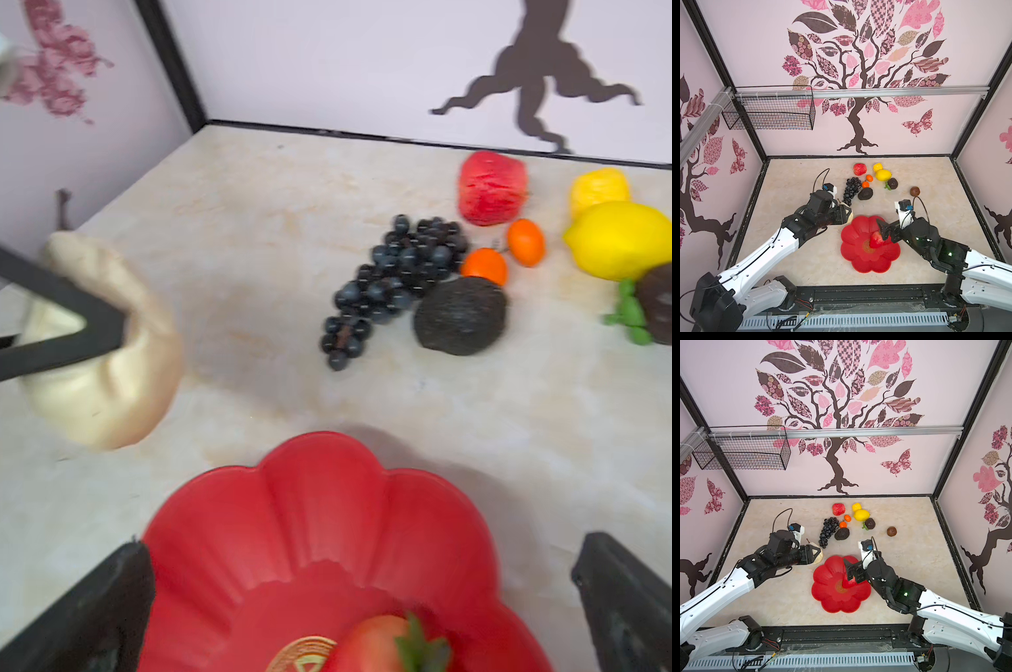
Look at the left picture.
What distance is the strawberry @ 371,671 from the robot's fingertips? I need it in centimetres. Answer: Around 15.6 centimetres to the strawberry @ 371,671.
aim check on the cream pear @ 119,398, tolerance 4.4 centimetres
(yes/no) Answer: no
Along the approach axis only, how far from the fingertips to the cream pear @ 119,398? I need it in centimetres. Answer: Roughly 8.6 centimetres ahead of the tips.
